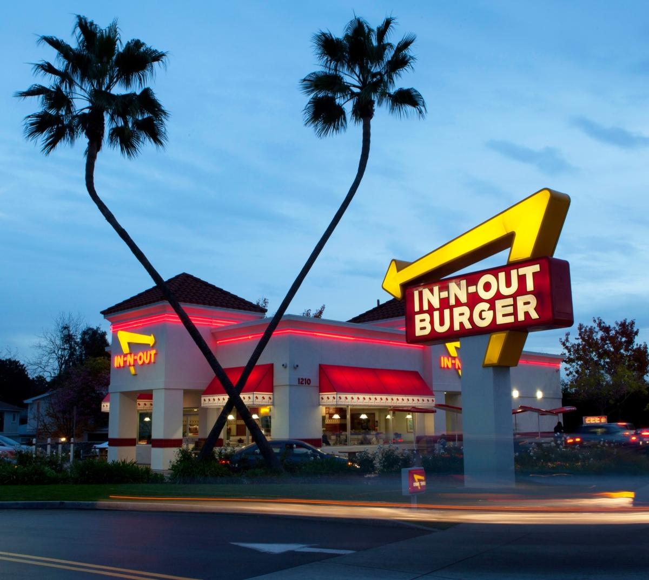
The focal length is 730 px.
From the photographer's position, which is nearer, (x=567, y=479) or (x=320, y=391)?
(x=567, y=479)

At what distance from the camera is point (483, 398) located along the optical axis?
17.4 metres

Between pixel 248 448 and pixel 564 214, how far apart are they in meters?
13.4

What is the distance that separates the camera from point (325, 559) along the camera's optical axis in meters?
9.82

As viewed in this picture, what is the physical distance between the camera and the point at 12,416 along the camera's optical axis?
246ft

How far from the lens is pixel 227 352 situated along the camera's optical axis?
3234 cm

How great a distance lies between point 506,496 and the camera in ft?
49.8

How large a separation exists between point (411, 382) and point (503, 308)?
56.6ft

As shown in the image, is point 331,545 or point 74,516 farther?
point 74,516

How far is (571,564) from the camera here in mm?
9141

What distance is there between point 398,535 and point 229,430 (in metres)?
21.5

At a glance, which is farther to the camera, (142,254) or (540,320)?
(142,254)

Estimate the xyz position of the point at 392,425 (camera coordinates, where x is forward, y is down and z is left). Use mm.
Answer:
(34688, 6441, -3246)

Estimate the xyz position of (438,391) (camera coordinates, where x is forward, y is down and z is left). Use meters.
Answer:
(34.78, 4.81, -5.42)

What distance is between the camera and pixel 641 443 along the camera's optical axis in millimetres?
25609

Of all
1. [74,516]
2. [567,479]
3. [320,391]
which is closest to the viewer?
[74,516]

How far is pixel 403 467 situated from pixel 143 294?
56.6 ft

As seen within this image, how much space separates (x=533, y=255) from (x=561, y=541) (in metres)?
7.07

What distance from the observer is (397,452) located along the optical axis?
22703mm

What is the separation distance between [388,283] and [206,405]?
13.8 meters

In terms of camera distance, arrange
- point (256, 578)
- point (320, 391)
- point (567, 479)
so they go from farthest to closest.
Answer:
1. point (320, 391)
2. point (567, 479)
3. point (256, 578)

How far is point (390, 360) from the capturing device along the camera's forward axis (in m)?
33.5

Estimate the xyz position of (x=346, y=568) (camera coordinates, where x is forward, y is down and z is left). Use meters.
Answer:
(9.16, 3.49, -0.28)
